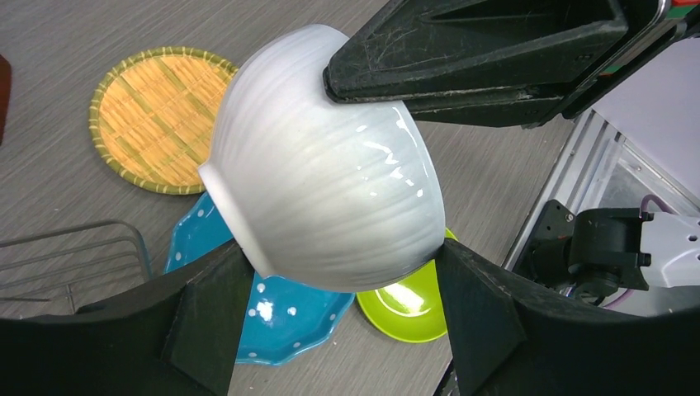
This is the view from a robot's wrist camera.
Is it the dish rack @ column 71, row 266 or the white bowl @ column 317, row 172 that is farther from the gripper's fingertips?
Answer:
dish rack
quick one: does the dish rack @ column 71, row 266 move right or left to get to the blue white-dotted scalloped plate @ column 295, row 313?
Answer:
right
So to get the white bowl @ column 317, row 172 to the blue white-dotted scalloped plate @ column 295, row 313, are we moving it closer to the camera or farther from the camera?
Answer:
farther
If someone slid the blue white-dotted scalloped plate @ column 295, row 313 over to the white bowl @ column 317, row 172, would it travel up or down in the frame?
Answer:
up
